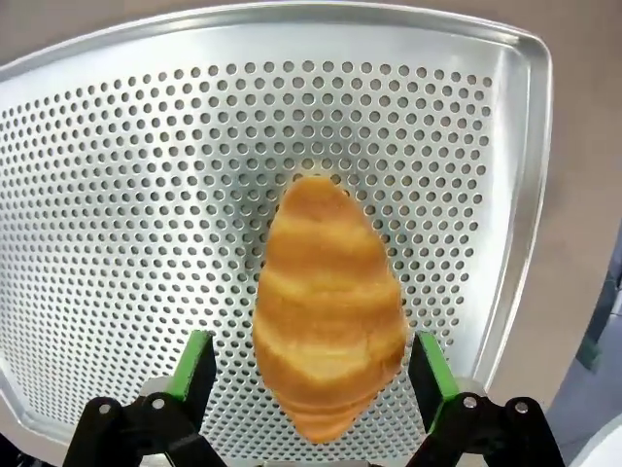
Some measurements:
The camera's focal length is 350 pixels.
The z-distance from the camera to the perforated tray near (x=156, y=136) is 147 millimeters.
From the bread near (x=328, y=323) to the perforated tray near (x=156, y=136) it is 112 millimeters.
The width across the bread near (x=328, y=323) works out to 59 millimeters.
